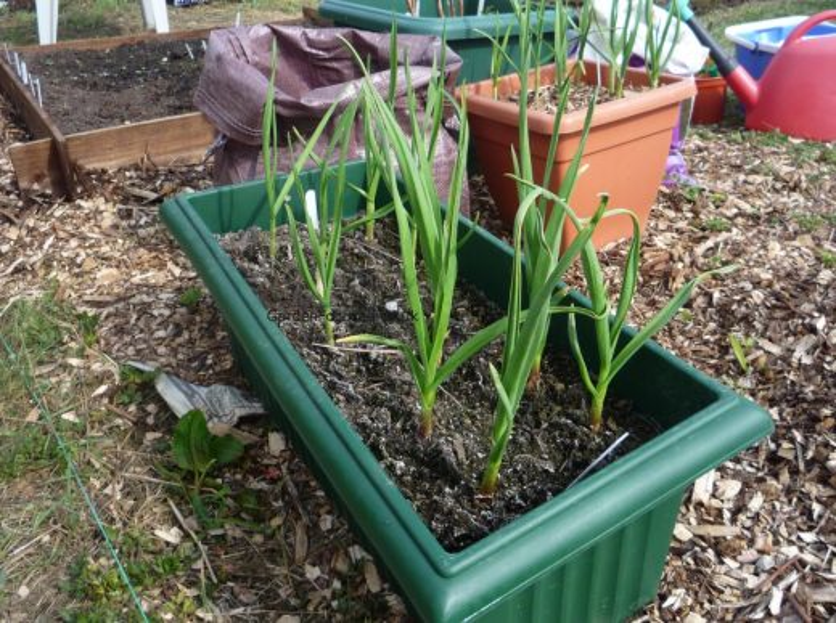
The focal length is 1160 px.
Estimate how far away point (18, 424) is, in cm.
162.2
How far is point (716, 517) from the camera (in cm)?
147.8
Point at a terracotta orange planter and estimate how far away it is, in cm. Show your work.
Location: (605, 151)
Opposite edges: (473, 142), (667, 150)
Size in the image = √((667 − 473)² + (150 − 142)²) = 194 px
Actual size ≈ 30.5 cm
Depth = focal length × actual size ÷ size in the image = 1160 × 30.5 ÷ 194 = 182.4 cm
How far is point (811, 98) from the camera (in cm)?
228.4
